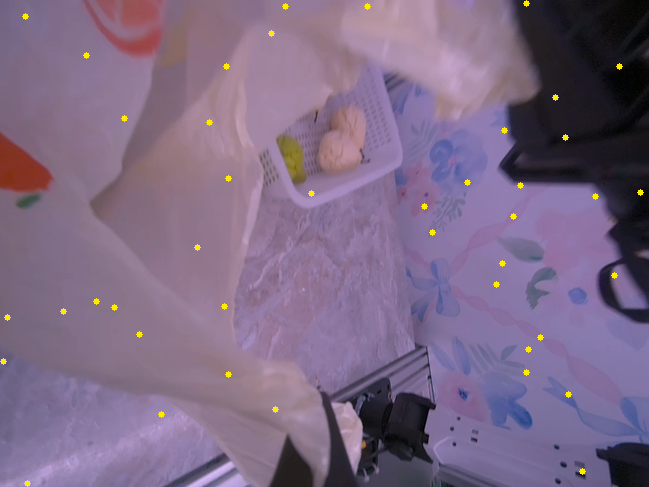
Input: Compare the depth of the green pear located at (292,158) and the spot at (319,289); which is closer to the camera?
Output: the green pear located at (292,158)
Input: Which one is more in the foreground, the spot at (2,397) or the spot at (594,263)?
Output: the spot at (2,397)
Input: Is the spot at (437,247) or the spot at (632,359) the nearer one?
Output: the spot at (632,359)
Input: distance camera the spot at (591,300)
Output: about 21.4 inches
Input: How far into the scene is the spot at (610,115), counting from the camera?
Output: about 3.5 inches
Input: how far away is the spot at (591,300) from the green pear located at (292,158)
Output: about 24.4 inches
